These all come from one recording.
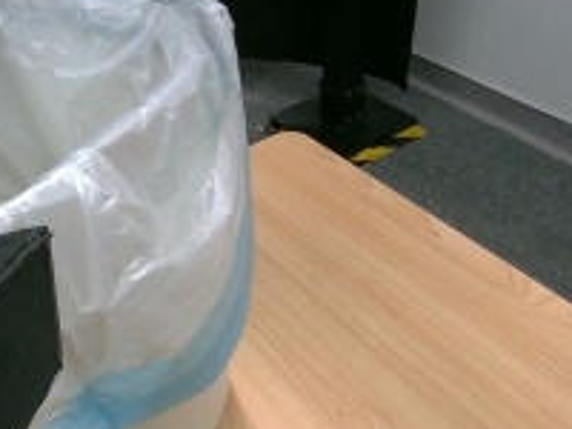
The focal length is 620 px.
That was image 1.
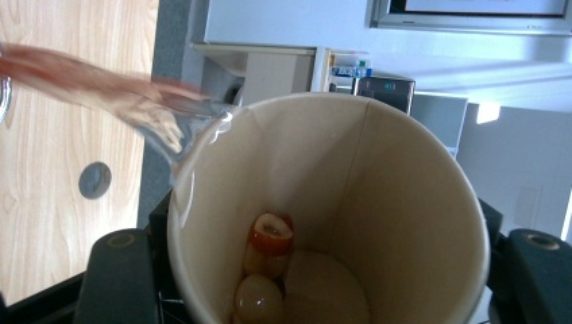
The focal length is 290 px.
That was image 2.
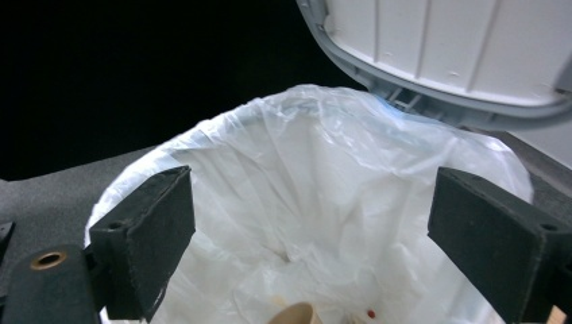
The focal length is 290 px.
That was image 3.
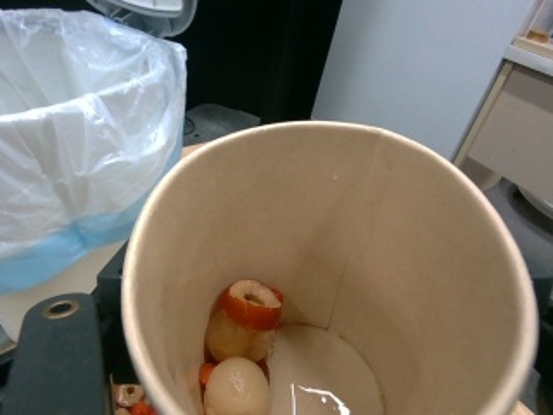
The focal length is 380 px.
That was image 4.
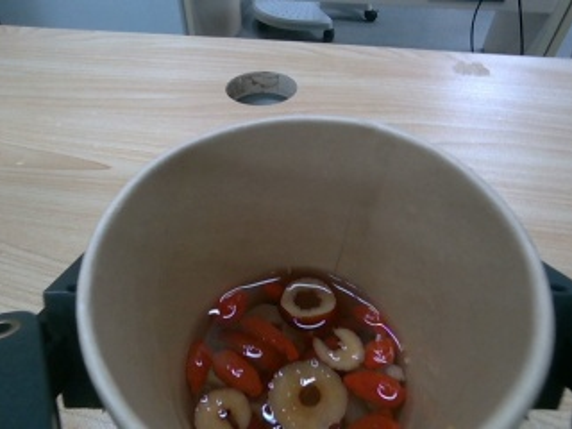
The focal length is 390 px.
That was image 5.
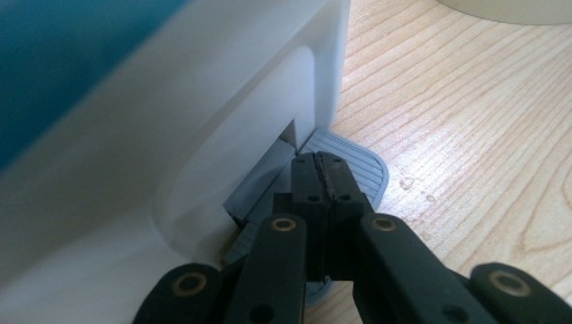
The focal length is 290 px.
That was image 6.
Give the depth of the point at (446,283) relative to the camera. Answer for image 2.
Maybe 7.0 centimeters.
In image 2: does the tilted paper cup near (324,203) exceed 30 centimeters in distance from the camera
no
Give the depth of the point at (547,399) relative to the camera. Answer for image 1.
Approximately 39.5 centimeters.
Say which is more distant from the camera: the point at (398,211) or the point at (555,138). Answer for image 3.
Farther: the point at (555,138)
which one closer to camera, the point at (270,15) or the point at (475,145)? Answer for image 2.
That would be the point at (270,15).
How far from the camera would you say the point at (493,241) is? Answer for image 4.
Estimated at 7.5 centimeters.
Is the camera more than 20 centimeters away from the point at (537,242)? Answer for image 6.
no
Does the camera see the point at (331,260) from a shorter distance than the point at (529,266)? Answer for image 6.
yes
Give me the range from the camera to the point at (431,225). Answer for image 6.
The point at (431,225) sits about 11.3 centimeters away.
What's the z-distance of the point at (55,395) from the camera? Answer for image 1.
Depth: 21.5 centimeters.
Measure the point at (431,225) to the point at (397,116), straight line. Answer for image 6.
Straight line: 5.4 centimeters.
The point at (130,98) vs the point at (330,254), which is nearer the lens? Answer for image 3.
The point at (330,254) is closer.
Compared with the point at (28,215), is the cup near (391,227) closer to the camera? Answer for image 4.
yes
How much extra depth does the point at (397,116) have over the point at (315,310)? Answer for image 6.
Something like 3.6 centimeters.
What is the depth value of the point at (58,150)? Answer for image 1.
35.5 centimeters from the camera.
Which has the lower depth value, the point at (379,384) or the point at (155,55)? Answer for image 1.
The point at (155,55) is closest.
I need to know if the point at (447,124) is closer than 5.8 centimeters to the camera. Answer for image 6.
no
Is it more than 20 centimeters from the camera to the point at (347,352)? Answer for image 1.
yes
